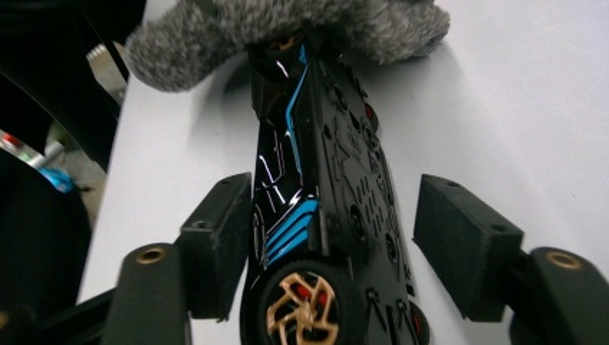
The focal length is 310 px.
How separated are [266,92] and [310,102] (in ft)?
0.068

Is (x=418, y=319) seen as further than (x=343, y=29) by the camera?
No

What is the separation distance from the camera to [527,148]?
145 mm

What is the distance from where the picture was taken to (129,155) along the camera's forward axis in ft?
0.616

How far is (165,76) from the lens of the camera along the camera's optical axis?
15.3 centimetres

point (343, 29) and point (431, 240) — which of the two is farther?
point (343, 29)

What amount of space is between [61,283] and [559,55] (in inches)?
13.68

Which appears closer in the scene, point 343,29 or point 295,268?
point 295,268

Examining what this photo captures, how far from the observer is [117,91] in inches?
52.53

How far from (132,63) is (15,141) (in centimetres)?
157.8

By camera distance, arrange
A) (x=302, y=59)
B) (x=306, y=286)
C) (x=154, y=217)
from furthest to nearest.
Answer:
(x=154, y=217), (x=302, y=59), (x=306, y=286)

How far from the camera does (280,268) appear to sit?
0.069m

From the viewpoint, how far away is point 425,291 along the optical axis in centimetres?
12.0

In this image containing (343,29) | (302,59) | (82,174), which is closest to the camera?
(302,59)

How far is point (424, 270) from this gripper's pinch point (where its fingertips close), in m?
0.052

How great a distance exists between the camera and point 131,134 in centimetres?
19.7

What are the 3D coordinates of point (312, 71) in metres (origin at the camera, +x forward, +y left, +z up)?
(0.098, -0.003, 0.032)

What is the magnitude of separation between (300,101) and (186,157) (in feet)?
0.360

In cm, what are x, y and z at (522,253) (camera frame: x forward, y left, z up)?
(6.3, -4.4, -1.7)

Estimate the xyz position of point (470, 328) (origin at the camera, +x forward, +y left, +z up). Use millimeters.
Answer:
(111, -60, -56)

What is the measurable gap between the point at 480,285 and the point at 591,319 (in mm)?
21

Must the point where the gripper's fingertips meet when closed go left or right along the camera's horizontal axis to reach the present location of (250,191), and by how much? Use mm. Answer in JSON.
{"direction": "left", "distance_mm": 25}

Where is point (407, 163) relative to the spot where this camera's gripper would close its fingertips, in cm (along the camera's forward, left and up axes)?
(4.0, -4.2, 1.1)

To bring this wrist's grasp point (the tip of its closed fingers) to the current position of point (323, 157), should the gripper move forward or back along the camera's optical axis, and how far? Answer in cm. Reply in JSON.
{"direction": "back", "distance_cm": 2.9}

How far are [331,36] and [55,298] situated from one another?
243 mm

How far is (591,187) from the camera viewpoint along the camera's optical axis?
130 mm

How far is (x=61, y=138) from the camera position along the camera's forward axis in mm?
1246
